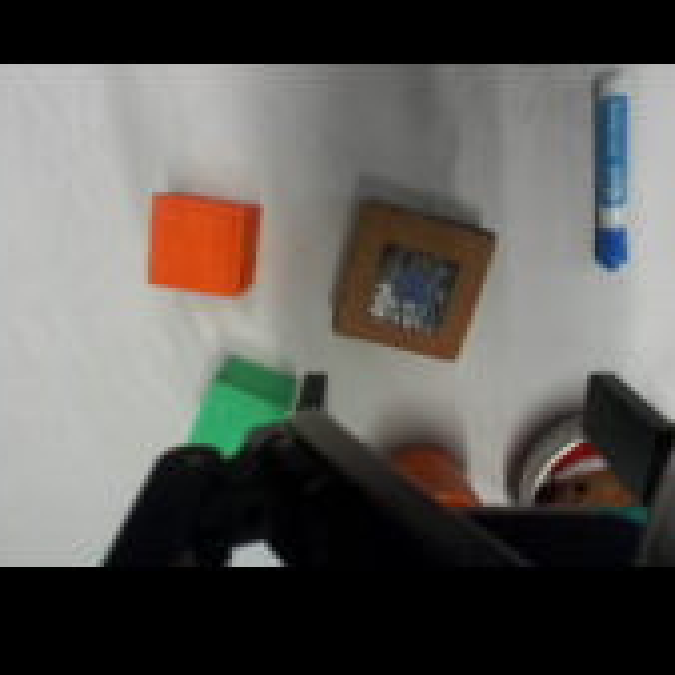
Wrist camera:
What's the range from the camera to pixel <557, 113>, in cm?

around 31.7 cm

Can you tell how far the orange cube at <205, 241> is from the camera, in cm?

around 29.9 cm

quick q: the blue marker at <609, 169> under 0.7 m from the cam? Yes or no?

yes

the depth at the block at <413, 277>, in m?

around 0.314 m

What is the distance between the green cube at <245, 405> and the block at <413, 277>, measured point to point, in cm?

around 14.0 cm

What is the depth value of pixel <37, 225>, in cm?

around 35.0 cm

